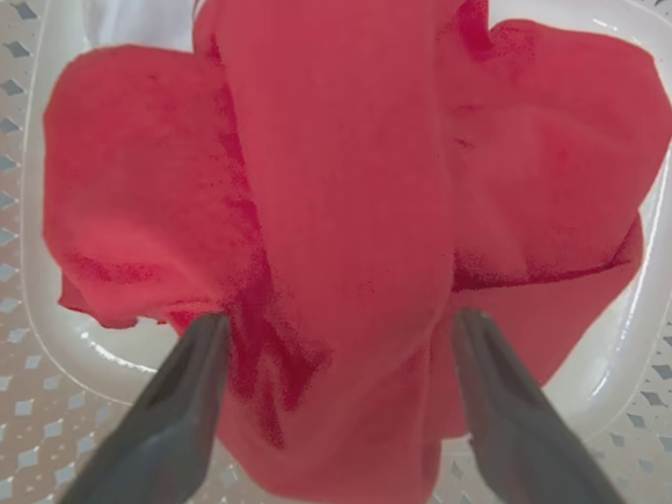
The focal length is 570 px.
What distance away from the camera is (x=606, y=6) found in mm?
208

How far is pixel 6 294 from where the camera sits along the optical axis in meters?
0.20

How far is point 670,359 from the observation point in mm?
224

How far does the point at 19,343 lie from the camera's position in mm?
194

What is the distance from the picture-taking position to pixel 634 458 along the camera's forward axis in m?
0.22

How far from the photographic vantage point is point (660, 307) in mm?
232

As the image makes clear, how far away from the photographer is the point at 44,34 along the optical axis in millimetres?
195
